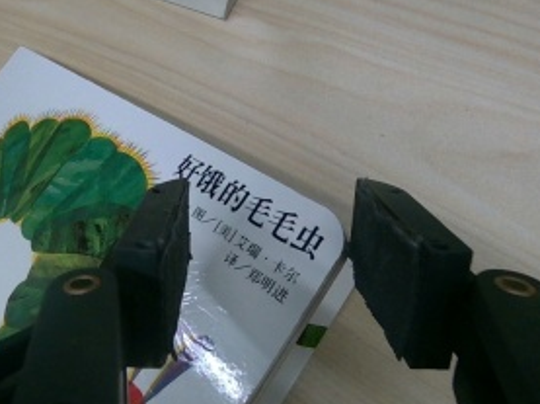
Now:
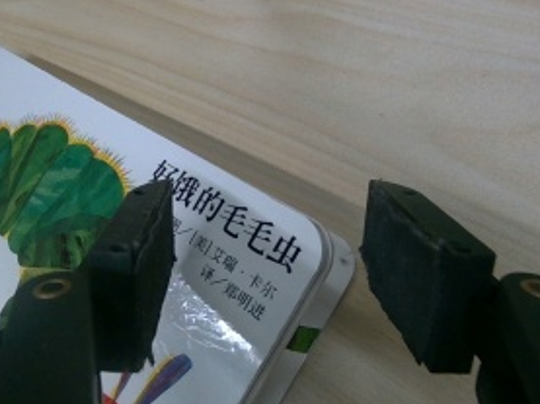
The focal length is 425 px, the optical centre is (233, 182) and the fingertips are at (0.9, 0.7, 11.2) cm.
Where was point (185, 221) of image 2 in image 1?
[210, 211]
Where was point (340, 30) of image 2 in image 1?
[349, 61]
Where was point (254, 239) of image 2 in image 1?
[278, 228]
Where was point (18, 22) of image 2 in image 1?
[39, 21]
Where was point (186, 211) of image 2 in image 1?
[211, 202]
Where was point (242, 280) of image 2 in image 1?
[266, 266]
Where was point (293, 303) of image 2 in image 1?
[315, 287]
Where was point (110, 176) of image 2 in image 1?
[133, 168]
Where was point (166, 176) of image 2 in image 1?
[191, 170]
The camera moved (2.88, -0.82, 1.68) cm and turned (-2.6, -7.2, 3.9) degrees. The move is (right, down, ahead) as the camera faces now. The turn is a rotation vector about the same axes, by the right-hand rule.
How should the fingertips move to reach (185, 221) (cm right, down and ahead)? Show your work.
Match in image 1: (210, 211)
Lens distortion: small
With the camera's turn undone = (210, 211) rotated by (2.6, 7.2, -3.9) degrees = (265, 191)
Shift in x = 265 − 185 = 80 px
Pixels from centre = 265 − 233 = 32 px
Depth = (focal length × move right − pixels from centre × move ahead) / shift = (425 × 2.88 − 32 × 1.68) / 80 = (1224 − 53.76) / 80 = 1170.24 / 80 = 14.6 cm
Right of the camera = (x − centre x) × depth / focal length = (185 − 233) × 14.6 / 425 = -1.6 cm
Down from the camera = (y − centre y) × depth / focal length = (221 − 182) × 14.6 / 425 = 1.3 cm
Offset = (right, down, depth) − fingertips = (-1.6, 1.3, 14.6) − (0.9, 0.7, 11.2) = (-2.5, 0.6, 3.4) cm
Between the fingers? no
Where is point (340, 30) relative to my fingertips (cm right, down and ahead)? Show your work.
Match in image 1: (349, 61)
Lens distortion: small
With the camera's turn undone = (349, 61) rotated by (2.6, 7.2, -3.9) degrees = (401, 24)
Shift in x = 401 − 340 = 61 px
Pixels from centre = 401 − 233 = 168 px
Depth = (focal length × move right − pixels from centre × move ahead) / shift = (425 × 2.88 − 168 × 1.68) / 61 = (1224 − 282.24) / 61 = 941.76 / 61 = 15.4 cm
Right of the camera = (x − centre x) × depth / focal length = (340 − 233) × 15.4 / 425 = 3.9 cm
Down from the camera = (y − centre y) × depth / focal length = (30 − 182) × 15.4 / 425 = -5.5 cm
Offset = (right, down, depth) − fingertips = (3.9, -5.5, 15.4) − (0.9, 0.7, 11.2) = (3.0, -6.2, 4.2) cm
Between the fingers? no
